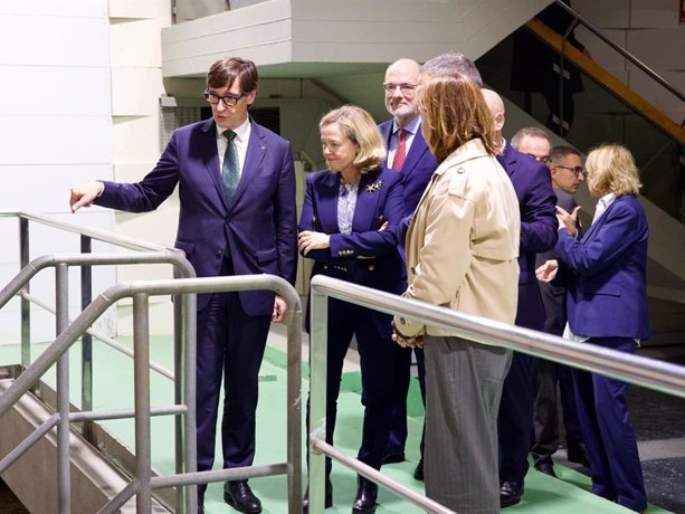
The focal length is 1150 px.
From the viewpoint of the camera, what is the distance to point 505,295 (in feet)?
10.6

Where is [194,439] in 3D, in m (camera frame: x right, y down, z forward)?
(-0.47, 0.59, 3.67)

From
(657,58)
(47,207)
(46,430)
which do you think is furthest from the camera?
(657,58)

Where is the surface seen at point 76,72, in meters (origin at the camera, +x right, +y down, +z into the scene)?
(-1.78, -1.24, 7.66)

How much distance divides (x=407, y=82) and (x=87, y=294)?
1.67 m

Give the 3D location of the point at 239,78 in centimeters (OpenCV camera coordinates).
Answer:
(-37, -64, 413)

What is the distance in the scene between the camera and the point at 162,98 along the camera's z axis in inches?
308

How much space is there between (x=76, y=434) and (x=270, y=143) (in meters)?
1.54

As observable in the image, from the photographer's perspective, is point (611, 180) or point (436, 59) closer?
point (436, 59)

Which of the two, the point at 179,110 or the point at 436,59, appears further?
the point at 179,110

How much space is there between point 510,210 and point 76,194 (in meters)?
1.78

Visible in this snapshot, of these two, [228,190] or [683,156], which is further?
[683,156]

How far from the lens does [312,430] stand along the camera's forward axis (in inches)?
126

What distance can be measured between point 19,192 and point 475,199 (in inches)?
201

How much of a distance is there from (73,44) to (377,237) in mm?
4255

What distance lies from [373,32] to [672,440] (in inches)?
104

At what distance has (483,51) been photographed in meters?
6.28

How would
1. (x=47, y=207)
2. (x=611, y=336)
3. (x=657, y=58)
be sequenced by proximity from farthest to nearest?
(x=657, y=58), (x=47, y=207), (x=611, y=336)

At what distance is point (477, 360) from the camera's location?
9.11 ft

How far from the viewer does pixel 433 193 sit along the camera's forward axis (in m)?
3.19

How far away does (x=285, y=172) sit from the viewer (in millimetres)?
4316

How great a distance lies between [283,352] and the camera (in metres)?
7.10

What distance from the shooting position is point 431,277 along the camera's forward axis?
3.12 m
